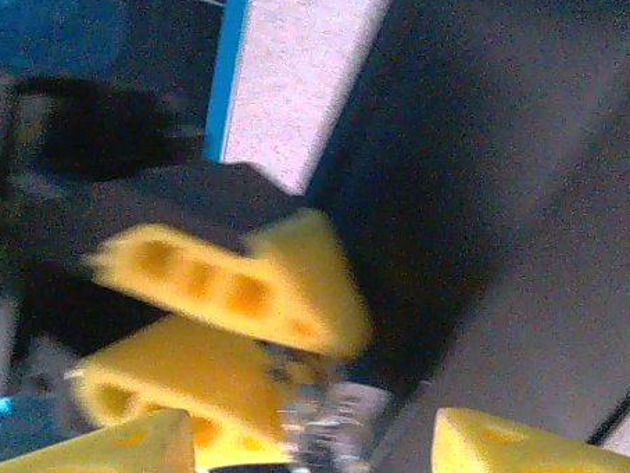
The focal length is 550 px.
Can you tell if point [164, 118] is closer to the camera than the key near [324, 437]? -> Nope
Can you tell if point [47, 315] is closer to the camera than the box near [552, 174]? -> Nope
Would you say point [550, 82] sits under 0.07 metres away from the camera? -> Nope
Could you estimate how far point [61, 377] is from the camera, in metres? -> 0.14 metres
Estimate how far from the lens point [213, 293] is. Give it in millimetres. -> 128 millimetres
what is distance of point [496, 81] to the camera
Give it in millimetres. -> 135 millimetres
